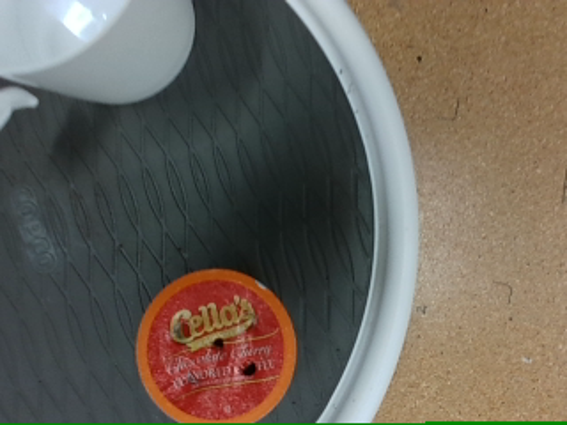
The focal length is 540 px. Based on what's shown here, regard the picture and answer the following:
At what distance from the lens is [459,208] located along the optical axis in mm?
390

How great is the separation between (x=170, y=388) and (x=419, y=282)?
0.254m

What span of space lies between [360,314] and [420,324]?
19.3 cm

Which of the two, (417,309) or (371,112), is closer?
(371,112)

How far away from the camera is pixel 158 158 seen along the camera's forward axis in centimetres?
21.7

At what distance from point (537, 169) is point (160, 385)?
0.319 meters

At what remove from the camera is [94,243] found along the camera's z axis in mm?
216

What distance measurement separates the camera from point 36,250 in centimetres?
21.6

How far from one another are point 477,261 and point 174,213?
0.828ft

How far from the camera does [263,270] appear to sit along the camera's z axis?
215mm

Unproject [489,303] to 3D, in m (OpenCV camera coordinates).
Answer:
(0.141, 0.066, 0.391)

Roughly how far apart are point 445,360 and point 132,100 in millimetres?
291

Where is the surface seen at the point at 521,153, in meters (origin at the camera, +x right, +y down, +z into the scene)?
(0.164, -0.042, 0.390)

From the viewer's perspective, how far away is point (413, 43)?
389mm

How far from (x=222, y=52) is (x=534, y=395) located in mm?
331

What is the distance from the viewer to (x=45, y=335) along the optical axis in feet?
0.710

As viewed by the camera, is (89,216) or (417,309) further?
(417,309)

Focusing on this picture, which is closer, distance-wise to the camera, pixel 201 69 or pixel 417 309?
pixel 201 69

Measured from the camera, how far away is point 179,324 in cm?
17.3

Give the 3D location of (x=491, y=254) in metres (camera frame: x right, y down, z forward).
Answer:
(0.143, 0.030, 0.390)

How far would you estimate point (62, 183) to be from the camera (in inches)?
8.53
